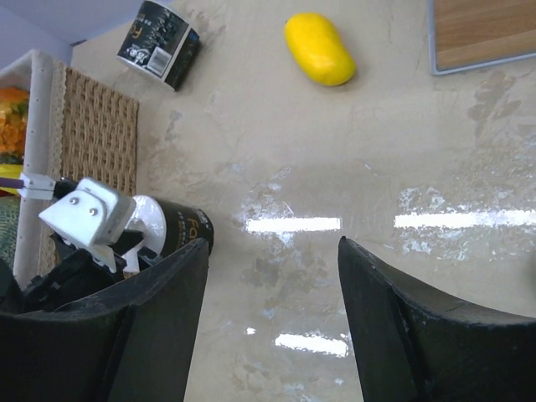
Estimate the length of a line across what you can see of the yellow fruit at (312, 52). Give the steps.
True size: about 6.0 cm
Opposite edges: (296, 61), (340, 37)
Apparent size = sqrt((340 - 296)^2 + (61 - 37)^2) = 50 px
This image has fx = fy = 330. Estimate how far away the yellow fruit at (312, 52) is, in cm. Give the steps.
Distance = focal length * true size / apparent size = 330 * 6.0 / 50 = 39.6 cm
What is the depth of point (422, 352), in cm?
6.7
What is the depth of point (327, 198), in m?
0.421
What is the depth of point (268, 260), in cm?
44.5
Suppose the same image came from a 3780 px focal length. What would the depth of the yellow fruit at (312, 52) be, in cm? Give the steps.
Distance = focal length * true size / apparent size = 3780 * 6.0 / 50 = 453.6 cm
